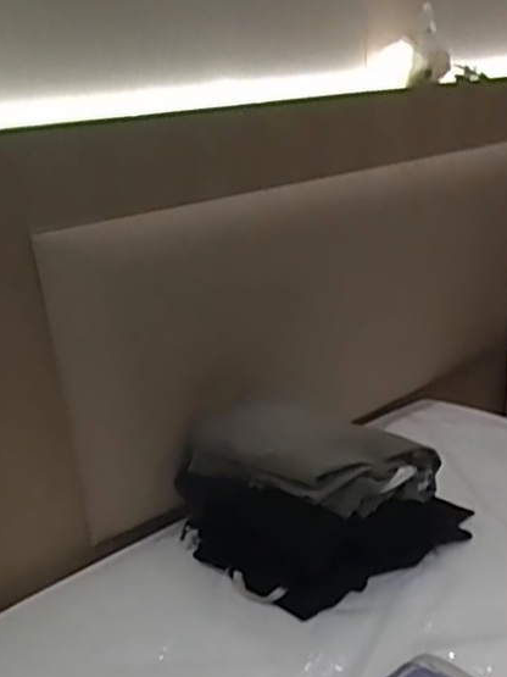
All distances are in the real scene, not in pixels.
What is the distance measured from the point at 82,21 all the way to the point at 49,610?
0.869 metres

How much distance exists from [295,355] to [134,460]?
1.405 ft

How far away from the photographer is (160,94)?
127.4cm

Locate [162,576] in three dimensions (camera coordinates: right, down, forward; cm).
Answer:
(-13.6, 35.5, 108.1)

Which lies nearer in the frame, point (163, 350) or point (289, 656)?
point (289, 656)

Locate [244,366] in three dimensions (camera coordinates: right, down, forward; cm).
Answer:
(-1.8, 5.5, 142.3)

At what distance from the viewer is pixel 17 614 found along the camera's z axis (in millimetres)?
1026

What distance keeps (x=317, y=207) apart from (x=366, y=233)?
0.433 feet

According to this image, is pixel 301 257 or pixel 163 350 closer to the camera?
pixel 163 350

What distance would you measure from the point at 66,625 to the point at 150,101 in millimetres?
828

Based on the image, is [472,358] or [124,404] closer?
[124,404]

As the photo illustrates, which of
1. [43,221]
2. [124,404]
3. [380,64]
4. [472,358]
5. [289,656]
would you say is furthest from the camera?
[472,358]

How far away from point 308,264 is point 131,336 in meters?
0.438

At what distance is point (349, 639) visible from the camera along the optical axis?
90.7cm

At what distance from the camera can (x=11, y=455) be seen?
101.7 cm

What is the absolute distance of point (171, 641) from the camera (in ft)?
3.164

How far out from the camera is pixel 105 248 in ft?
3.789

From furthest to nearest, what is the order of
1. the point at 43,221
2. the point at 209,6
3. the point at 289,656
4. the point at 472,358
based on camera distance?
the point at 472,358 > the point at 209,6 > the point at 43,221 > the point at 289,656

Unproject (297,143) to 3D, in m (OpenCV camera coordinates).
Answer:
(0.082, -0.355, 1.416)

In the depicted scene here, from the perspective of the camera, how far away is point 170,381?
50.77 inches

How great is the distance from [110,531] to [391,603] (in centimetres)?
47.6

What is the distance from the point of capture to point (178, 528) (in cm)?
120.6

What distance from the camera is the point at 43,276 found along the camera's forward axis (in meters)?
1.057
